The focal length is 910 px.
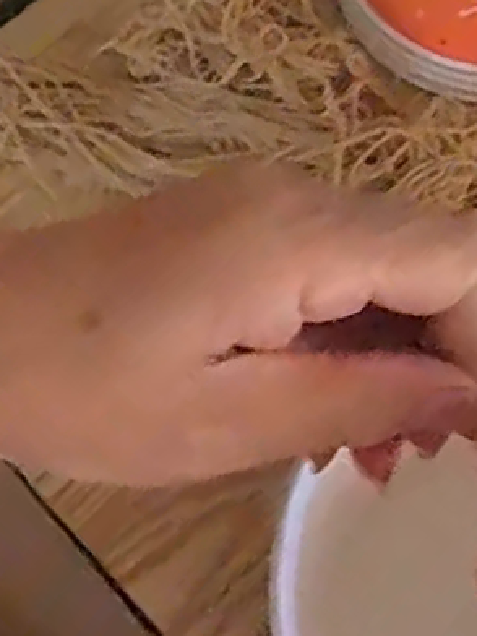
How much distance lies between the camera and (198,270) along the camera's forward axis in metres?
0.176

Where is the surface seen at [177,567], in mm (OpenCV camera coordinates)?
(-24, 100, 384)

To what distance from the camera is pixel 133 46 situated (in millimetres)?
440

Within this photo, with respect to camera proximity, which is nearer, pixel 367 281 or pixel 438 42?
pixel 367 281

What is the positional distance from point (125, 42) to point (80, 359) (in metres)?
0.301

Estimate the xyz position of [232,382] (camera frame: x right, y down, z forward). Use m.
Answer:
(-0.001, 0.012, 0.183)

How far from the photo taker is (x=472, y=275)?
0.602 feet

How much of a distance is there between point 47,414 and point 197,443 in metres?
0.030

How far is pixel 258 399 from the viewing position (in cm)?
18.5

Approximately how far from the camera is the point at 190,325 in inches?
6.95

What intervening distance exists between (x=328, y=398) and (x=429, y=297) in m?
0.029

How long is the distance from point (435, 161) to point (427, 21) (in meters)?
0.067

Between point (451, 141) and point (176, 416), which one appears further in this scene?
point (451, 141)

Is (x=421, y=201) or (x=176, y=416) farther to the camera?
(x=421, y=201)

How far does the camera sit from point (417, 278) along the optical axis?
181 millimetres

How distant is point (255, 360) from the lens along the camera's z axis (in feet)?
0.605

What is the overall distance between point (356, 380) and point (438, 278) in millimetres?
27

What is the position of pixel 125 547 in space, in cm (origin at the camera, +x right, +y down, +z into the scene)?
(-4.6, 9.2, 38.6)

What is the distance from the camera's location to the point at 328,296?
176 mm

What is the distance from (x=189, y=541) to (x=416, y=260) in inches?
9.40

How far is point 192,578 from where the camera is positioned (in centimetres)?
38.4
